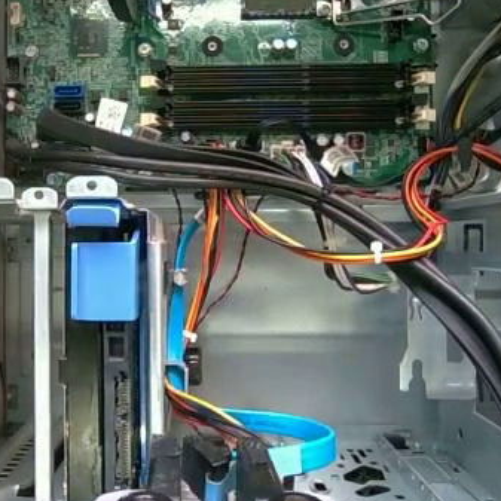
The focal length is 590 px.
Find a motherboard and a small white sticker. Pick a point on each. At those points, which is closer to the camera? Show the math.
Motherboard: at (293, 0), depth: about 33.8 cm
Small white sticker: at (110, 109), depth: about 27.3 cm
Depths: 27.3 < 33.8
Closer to the camera: small white sticker
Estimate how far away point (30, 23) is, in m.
0.347
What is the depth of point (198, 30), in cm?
34.2
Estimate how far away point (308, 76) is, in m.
0.334
